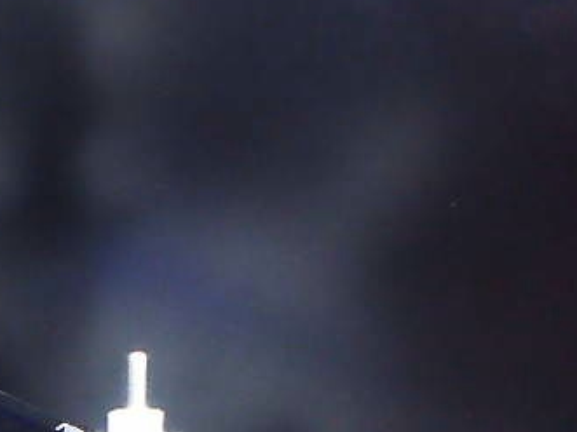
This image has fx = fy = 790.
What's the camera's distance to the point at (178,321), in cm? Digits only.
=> 43.5
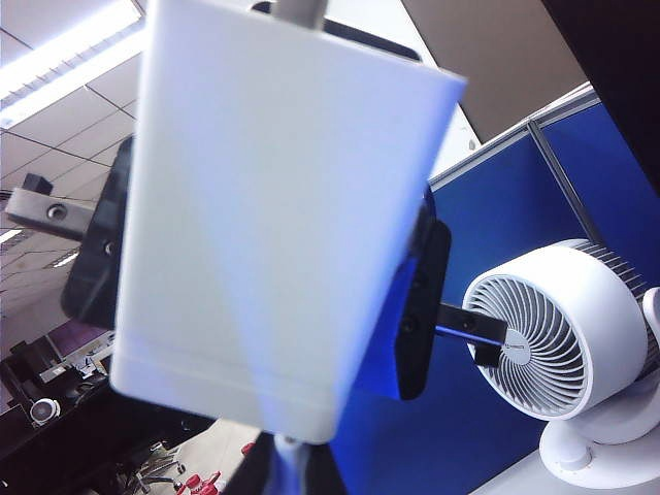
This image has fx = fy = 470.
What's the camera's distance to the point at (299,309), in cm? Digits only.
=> 7.5
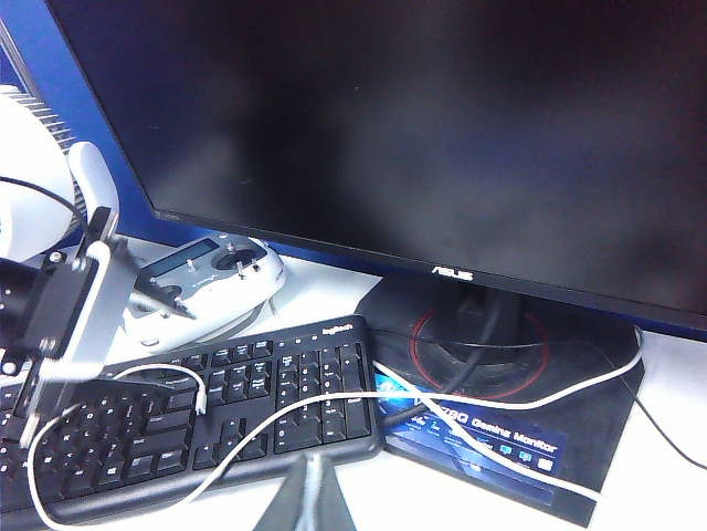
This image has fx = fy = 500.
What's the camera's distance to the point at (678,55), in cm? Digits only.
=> 20.9
